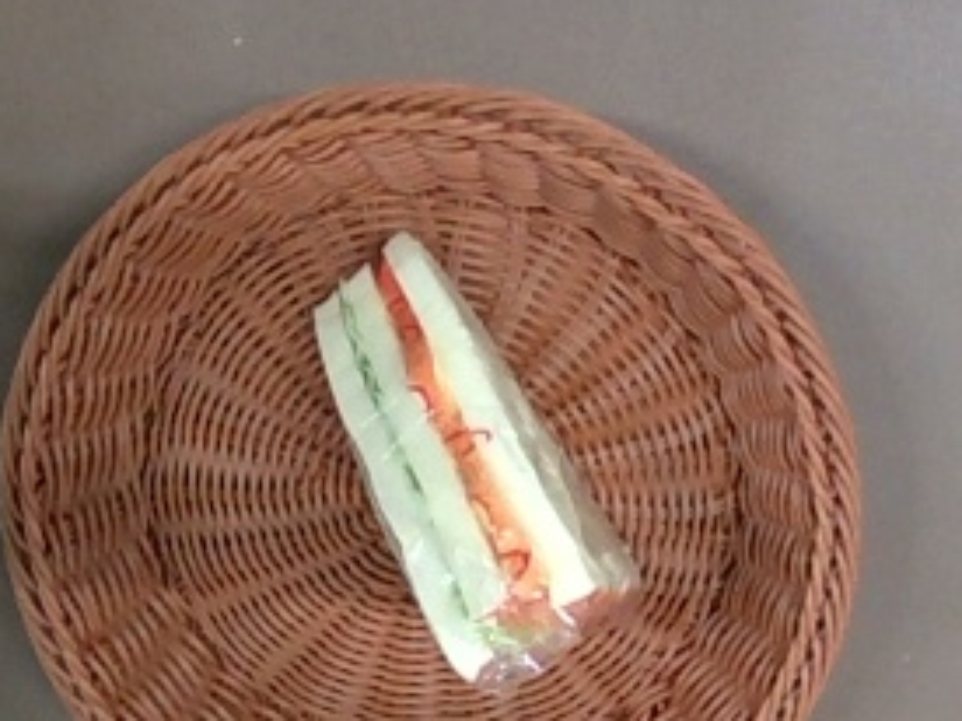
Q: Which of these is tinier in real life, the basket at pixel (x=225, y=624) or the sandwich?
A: The sandwich
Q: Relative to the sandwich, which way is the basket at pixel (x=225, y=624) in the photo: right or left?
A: Left
